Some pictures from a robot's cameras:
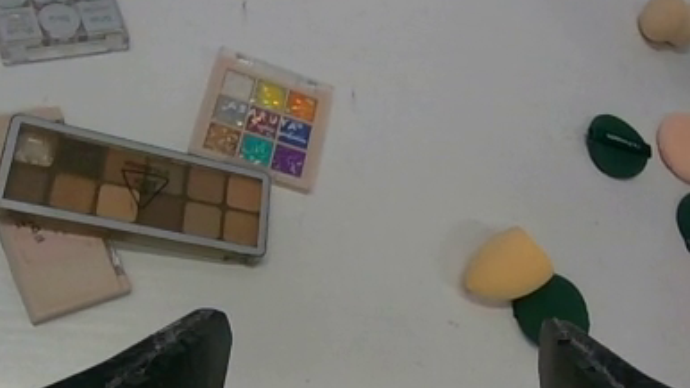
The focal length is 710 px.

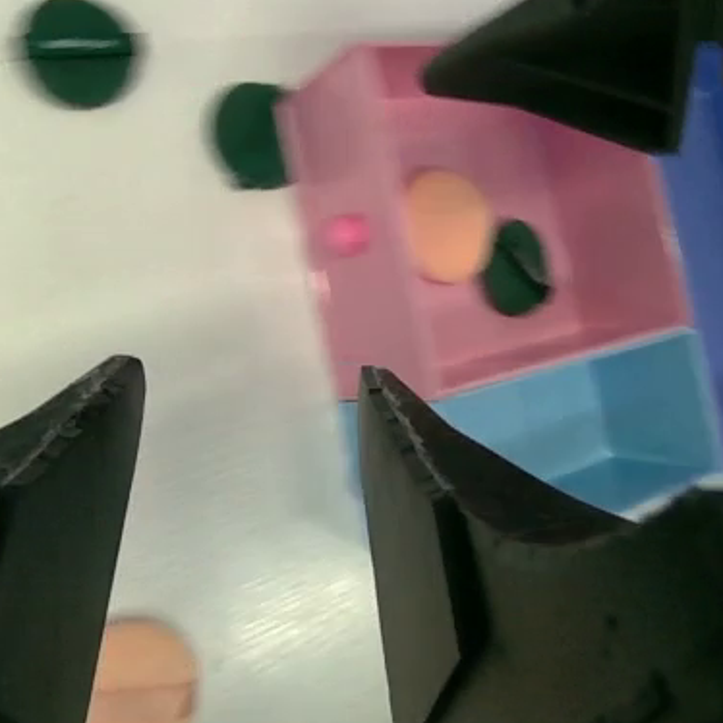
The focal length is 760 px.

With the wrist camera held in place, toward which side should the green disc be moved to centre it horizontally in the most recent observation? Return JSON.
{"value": "right"}
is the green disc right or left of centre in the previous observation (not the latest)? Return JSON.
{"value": "right"}
